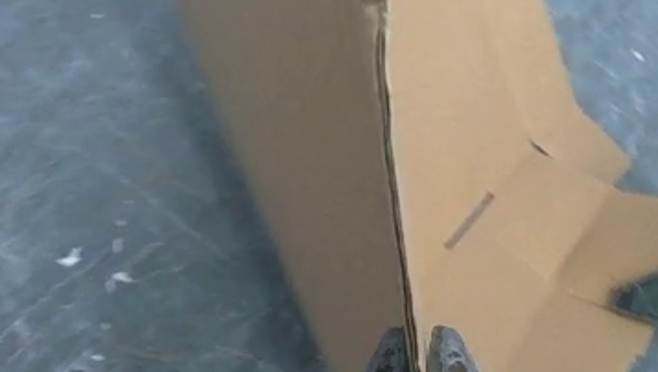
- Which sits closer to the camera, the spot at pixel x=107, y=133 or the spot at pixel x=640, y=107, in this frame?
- The spot at pixel x=107, y=133 is nearer the lens.
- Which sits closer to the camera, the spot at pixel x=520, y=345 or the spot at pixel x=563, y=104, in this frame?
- The spot at pixel x=520, y=345 is nearer the lens.
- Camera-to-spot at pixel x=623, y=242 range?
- Its depth is about 0.467 m.
